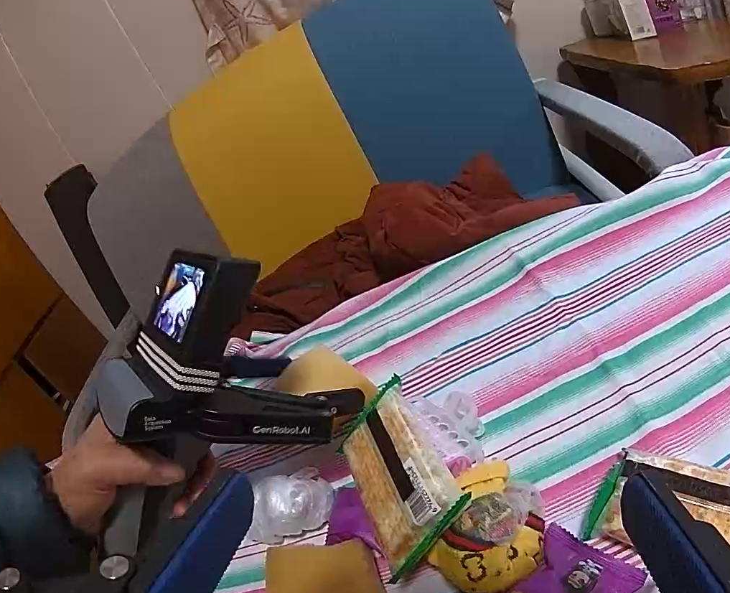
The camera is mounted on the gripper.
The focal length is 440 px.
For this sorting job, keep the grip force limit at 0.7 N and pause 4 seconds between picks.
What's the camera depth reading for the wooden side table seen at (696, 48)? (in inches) 23.1 inches
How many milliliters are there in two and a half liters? 2,500 milliliters
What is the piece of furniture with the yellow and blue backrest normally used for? It is normally used for sitting on.
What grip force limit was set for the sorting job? 0.7 N
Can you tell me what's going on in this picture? A hand holds a black gripper device over a striped cloth scattered with packaged snacks and other small items, with a multicolored seat behind it.
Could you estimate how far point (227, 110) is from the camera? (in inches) 34.9 inches
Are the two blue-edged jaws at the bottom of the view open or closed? They are open, with a wide gap between them.
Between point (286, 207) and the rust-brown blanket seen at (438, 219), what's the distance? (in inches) 22.1 inches
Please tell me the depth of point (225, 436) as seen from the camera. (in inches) 8.9 inches
